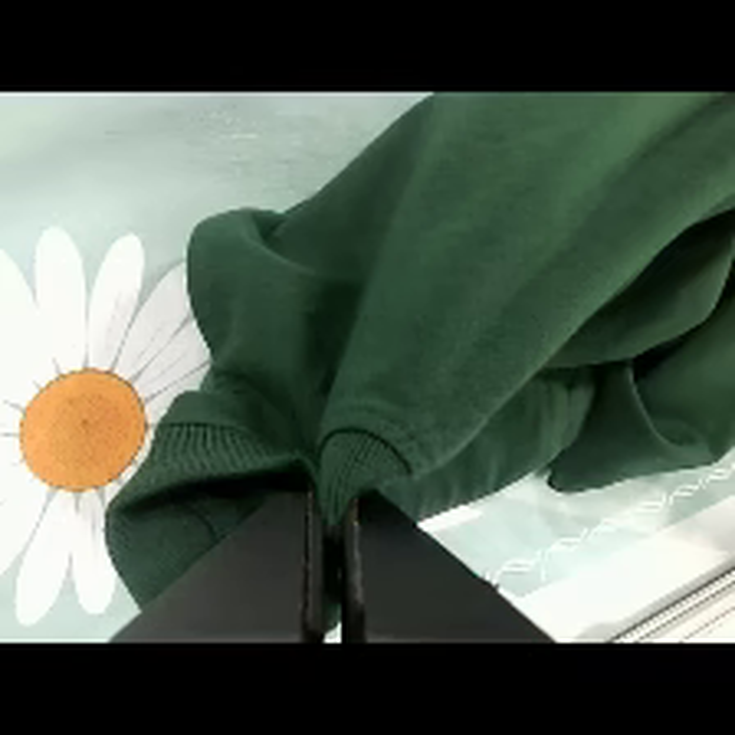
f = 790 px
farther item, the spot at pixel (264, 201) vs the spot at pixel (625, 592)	the spot at pixel (625, 592)
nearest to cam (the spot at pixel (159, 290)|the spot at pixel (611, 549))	the spot at pixel (159, 290)
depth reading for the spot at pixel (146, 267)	0.23 meters
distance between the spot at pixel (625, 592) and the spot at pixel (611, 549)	0.03 meters
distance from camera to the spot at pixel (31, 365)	0.22 meters
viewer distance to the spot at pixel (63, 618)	0.24 meters
